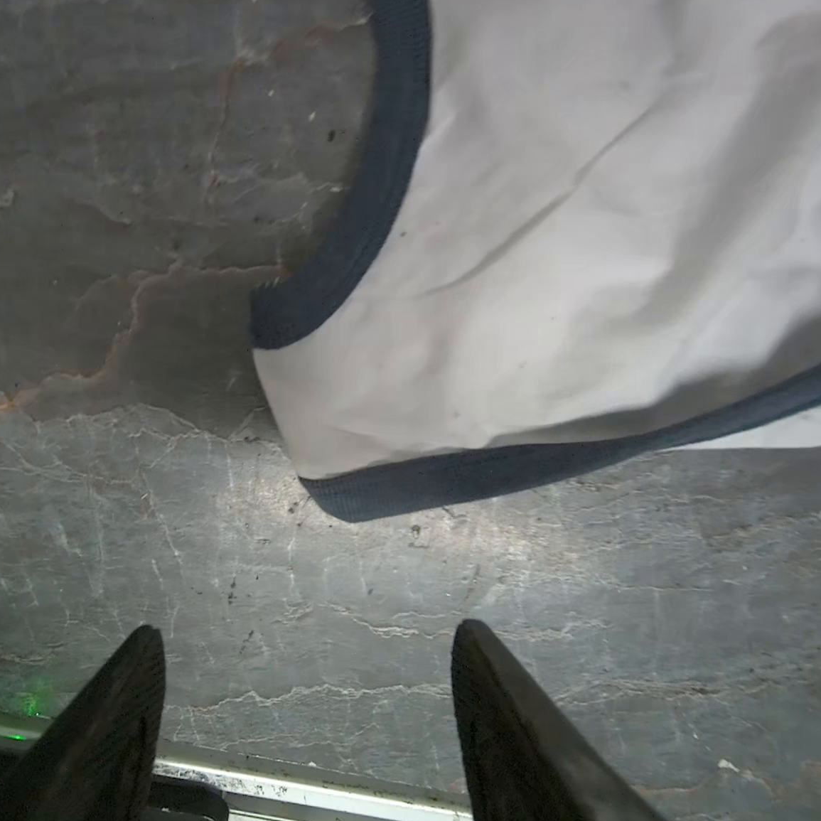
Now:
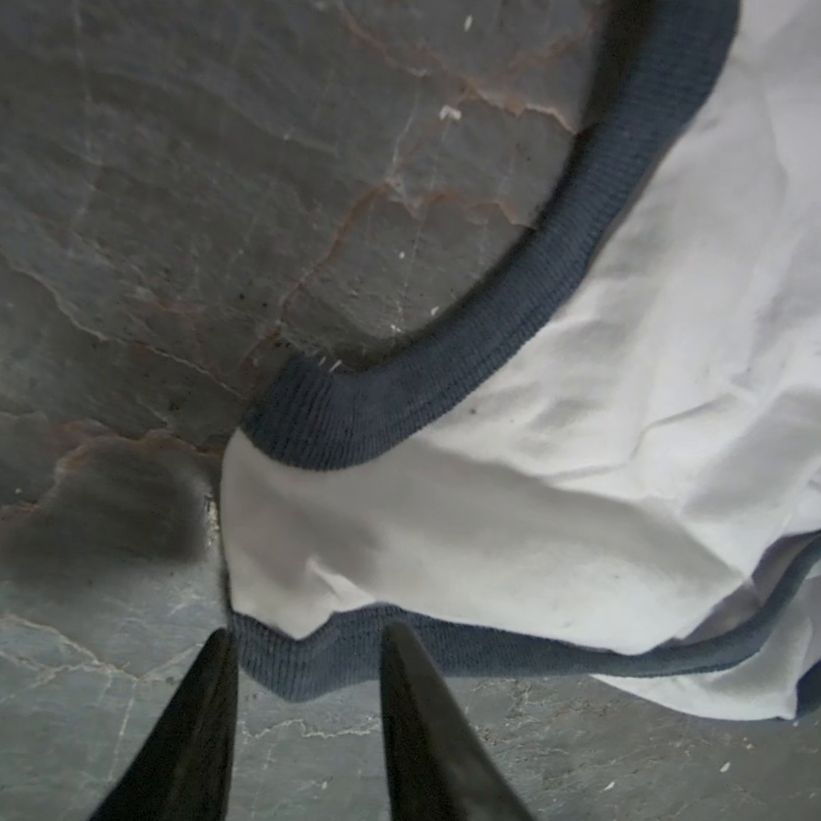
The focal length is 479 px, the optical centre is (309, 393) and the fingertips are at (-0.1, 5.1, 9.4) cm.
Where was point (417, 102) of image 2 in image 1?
[236, 0]
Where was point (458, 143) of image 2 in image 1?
[274, 6]
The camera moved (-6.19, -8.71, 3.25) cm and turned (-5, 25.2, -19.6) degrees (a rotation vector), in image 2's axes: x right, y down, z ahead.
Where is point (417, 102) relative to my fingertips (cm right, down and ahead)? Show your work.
In image 1: (236, 0)
Lens distortion: small
Corrected for the turn = (236, 0) rotated by (5, -25.2, 19.6) degrees = (164, -170)
Parallax in y = -170 − 102 = -272 px
Pixels from centre = -170 − 393 = -563 px
Depth = (focal length × move down − pixels from centre × move ahead) / parallax = (479 × (-8.71) − (-563) × 3.25) / (-272) = (-4172.09 − (-1829.75)) / (-272) = -2342.34 / (-272) = 8.6 cm
Right of the camera ≈ 2.0 cm
Down from the camera ≈ -4.9 cm
Offset = (right, down, depth) − fingertips = (2.0, -4.9, 8.6) − (-0.1, 5.1, 9.4) = (2.1, -10.0, -0.8) cm
Between the fingers? no
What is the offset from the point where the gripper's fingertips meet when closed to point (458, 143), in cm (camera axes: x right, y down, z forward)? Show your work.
In image 1: (274, 6)
Lens distortion: small
Corrected for the turn = (274, 6) rotated by (5, -25.2, 19.6) degrees = (205, -127)
Parallax in y = -127 − 143 = -270 px
Pixels from centre = -127 − 393 = -520 px
Depth = (focal length × move down − pixels from centre × move ahead) / parallax = (479 × (-8.71) − (-520) × 3.25) / (-270) = (-4172.09 − (-1690)) / (-270) = -2482.09 / (-270) = 9.2 cm
Right of the camera ≈ 2.9 cm
Down from the camera ≈ -4.5 cm
Offset = (right, down, depth) − fingertips = (2.9, -4.5, 9.2) − (-0.1, 5.1, 9.4) = (3.0, -9.6, -0.2) cm
Between the fingers? no
